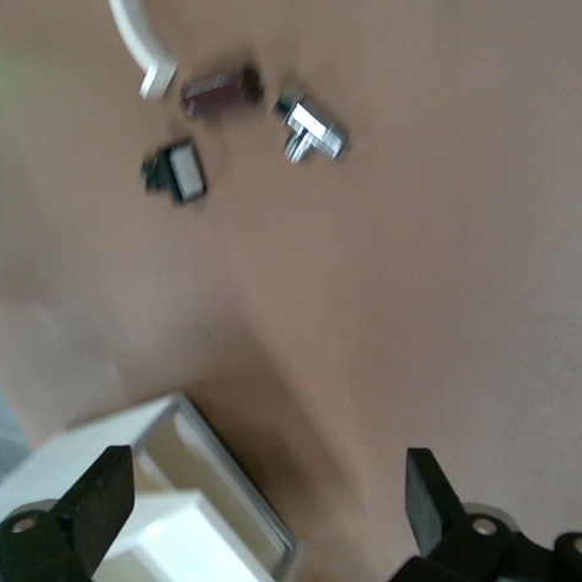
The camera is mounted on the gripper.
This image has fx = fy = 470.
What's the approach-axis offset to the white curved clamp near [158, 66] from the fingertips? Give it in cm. 22.7
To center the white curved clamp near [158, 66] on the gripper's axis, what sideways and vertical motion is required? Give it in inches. 4.0 to the left, then 8.9 up
